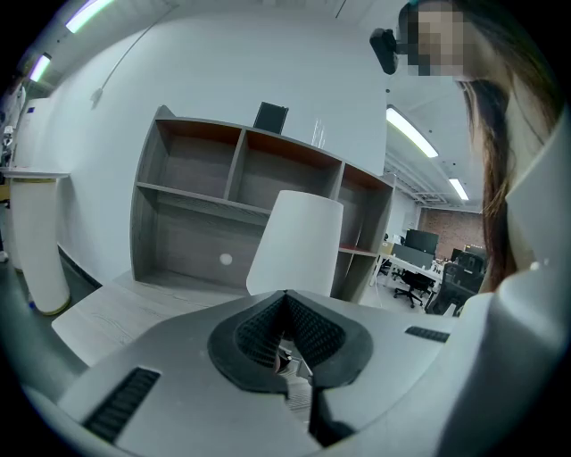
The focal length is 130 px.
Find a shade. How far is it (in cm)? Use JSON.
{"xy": [296, 254], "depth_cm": 17.5}
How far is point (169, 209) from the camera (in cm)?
41.1
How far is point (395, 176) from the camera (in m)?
0.420
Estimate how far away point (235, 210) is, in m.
0.453
